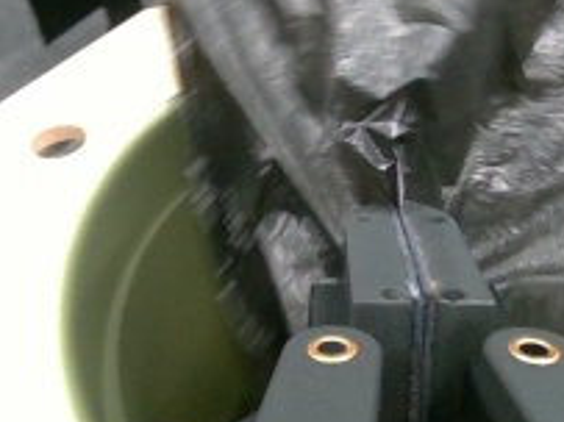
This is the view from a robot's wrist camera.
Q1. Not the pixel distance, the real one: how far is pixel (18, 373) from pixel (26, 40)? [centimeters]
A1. That's roughly 188.7cm.

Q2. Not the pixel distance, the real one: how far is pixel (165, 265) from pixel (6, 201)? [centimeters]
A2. That's roughly 31.4cm.

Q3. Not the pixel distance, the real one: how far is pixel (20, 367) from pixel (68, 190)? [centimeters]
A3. That's roughly 15.5cm.

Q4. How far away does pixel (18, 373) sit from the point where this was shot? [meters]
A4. 0.362m from the camera.

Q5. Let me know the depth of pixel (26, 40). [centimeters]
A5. That's 201.0cm.

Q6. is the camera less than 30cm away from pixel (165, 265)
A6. yes

